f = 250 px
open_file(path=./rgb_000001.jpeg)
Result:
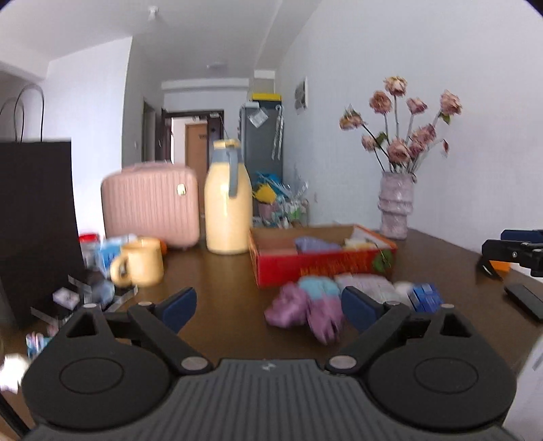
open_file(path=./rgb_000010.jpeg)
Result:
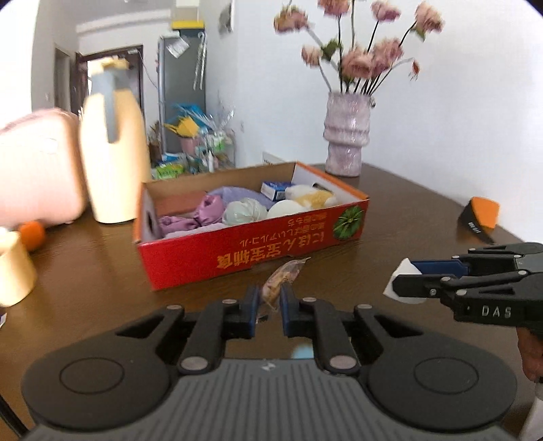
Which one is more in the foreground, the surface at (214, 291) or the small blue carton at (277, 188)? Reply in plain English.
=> Depth-wise, of the surface at (214, 291) and the small blue carton at (277, 188), the nearer is the surface at (214, 291).
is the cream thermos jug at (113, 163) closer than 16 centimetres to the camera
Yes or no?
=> No
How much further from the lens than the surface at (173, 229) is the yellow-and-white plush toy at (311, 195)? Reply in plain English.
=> The yellow-and-white plush toy at (311, 195) sits deeper in the scene than the surface at (173, 229), by 7.5 centimetres.
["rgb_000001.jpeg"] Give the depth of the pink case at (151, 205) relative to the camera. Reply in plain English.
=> The camera sees the pink case at (151, 205) at a depth of 66.7 centimetres.
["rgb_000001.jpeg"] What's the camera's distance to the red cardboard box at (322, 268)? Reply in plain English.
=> Looking through the camera, the red cardboard box at (322, 268) is about 51.3 centimetres away.
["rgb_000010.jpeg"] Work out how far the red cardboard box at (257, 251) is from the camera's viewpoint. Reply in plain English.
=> The range from the camera to the red cardboard box at (257, 251) is 31.8 centimetres.
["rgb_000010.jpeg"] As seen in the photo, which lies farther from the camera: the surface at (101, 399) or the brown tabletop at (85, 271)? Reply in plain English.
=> Comparing the surface at (101, 399) with the brown tabletop at (85, 271), the object at greater depth is the brown tabletop at (85, 271).
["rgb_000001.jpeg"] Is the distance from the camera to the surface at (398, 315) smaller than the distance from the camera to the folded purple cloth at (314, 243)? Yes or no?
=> Yes
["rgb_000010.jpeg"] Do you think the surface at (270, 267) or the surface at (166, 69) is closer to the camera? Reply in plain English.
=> In the depth comparison of the surface at (270, 267) and the surface at (166, 69), the closer one is the surface at (270, 267).
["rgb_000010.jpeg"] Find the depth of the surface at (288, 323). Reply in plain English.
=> The camera is separated from the surface at (288, 323) by 9.2 centimetres.
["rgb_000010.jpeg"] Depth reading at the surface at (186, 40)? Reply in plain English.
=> Relative to the camera, the surface at (186, 40) sits at a depth of 224.6 centimetres.
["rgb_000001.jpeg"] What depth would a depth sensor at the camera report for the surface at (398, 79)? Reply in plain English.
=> The distance between the lens and the surface at (398, 79) is 61.9 centimetres.
